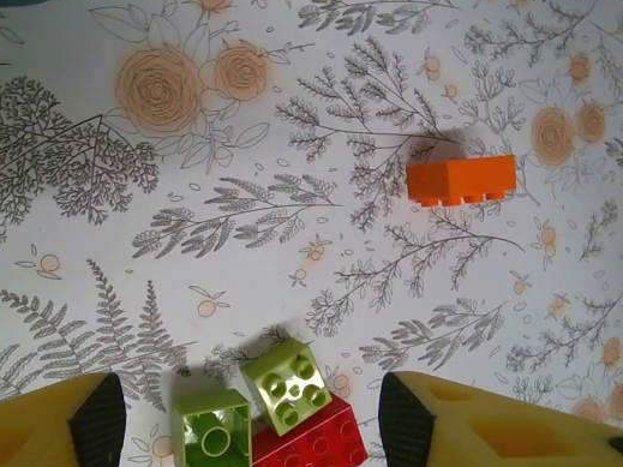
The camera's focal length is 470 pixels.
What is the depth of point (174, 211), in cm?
21.8
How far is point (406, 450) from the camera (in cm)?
8.1
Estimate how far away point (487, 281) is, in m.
0.288
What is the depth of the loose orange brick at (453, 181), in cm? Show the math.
Real size: about 5.7 cm
Edge pixels: (407, 185), (516, 178)
Size in pixels = sqrt((516 - 407)^2 + (185 - 178)^2) = 109 px
Depth = focal length * real size / size in pixels = 470 * 5.7 / 109 = 24.6 cm
